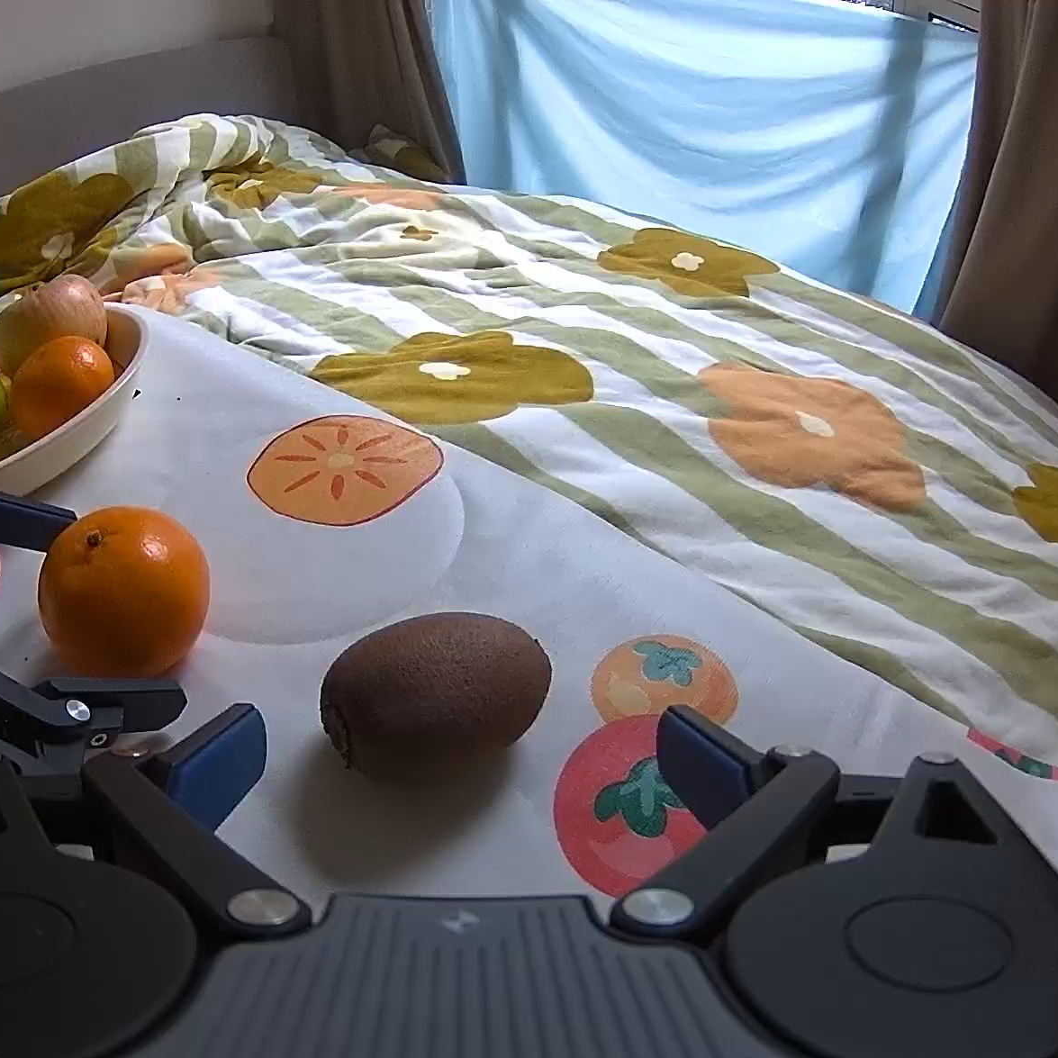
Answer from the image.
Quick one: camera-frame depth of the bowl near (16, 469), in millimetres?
250 mm.
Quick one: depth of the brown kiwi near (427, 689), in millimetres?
174 mm.
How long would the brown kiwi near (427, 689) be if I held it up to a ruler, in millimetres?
65 mm.
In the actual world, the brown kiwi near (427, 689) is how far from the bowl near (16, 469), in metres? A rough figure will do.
0.21 m.
